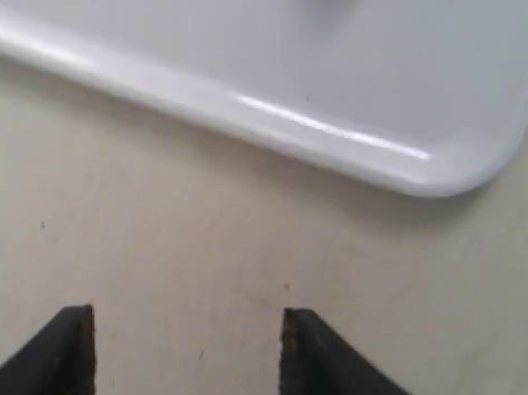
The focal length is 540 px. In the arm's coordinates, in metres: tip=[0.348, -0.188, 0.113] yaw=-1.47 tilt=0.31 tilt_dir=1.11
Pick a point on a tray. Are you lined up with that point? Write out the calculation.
Tray: at (391, 74)
Where the gripper would land: (266, 218)
Offset right in the image ≈ 0.047 m
Offset up in the image ≈ 0.062 m
Image right, in the arm's axes = (cos(yaw), sin(yaw)) = (cos(-1.47), sin(-1.47)) = (0.101, -0.995)
Image up, in the arm's axes = (-sin(yaw), cos(yaw)) = (0.995, 0.101)
Move = offset right × image right + offset up × image up = 0.047 × (0.101, -0.995) + 0.062 × (0.995, 0.101) = (0.066, -0.041) m
New position = tip + move = (0.348, -0.188) + (0.066, -0.041) = (0.414, -0.229) m
Distance to move = √(0.066² + (-0.041)²) = 0.078 m
Lined up (within 0.02 m)? 0.078 ≥ 0.02, so no
